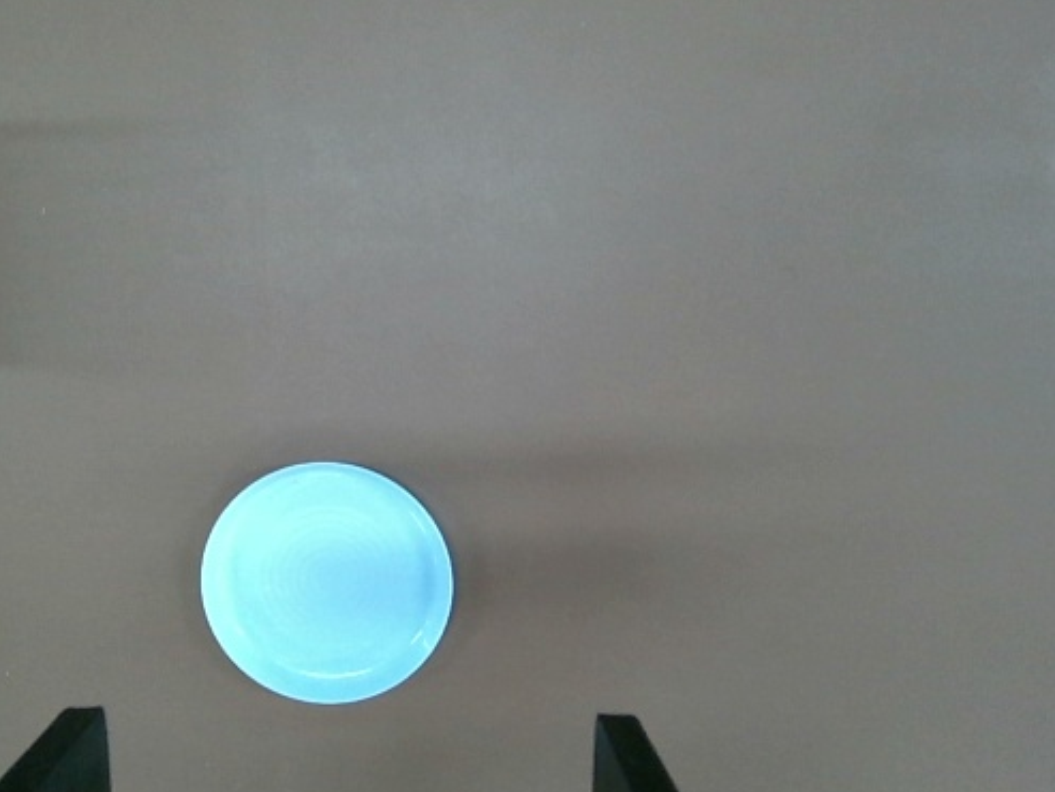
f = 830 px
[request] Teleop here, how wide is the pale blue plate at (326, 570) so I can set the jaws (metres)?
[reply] About 0.188 metres.
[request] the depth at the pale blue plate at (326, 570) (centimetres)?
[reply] About 62.7 centimetres.
